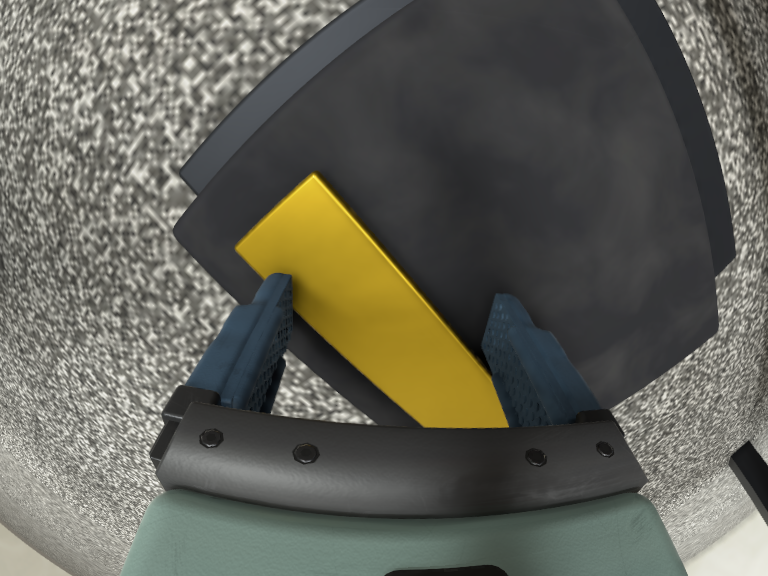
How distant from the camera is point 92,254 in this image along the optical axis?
23.7cm

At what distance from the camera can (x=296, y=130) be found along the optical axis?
127mm

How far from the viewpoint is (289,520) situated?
0.145 feet

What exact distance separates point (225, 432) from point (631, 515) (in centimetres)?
7.6

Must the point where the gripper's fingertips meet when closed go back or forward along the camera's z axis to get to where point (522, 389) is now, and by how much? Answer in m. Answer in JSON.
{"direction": "back", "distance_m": 0.041}

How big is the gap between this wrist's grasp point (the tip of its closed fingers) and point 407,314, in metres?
0.007

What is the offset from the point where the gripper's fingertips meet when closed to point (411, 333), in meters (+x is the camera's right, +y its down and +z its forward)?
(0.009, 0.010, 0.006)

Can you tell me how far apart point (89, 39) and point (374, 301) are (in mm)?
296

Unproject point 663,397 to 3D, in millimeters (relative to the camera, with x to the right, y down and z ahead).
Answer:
(345, 135, 331)

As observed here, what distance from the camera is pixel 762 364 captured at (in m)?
0.330

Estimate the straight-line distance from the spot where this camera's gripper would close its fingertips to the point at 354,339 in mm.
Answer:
23

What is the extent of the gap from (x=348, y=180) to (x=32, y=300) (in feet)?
1.297

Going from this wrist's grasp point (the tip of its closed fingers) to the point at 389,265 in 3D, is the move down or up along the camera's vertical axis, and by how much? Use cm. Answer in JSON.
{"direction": "up", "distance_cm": 2.0}

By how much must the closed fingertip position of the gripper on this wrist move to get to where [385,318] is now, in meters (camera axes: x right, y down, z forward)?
(-0.003, 0.003, 0.002)

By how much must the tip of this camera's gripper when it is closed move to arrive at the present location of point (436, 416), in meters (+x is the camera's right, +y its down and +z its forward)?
(0.025, 0.060, 0.033)

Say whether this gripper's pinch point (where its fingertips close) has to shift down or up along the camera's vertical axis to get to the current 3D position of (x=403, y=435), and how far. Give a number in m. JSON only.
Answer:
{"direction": "down", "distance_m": 0.017}

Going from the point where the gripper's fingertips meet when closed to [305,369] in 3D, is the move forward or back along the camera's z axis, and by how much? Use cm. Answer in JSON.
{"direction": "forward", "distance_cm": 13.6}

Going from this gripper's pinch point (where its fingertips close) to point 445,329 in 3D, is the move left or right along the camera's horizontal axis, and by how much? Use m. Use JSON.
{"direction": "right", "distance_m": 0.024}

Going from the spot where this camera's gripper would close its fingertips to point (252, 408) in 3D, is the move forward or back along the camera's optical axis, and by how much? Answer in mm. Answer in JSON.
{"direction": "back", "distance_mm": 59}

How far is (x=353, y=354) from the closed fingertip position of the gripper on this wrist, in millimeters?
30
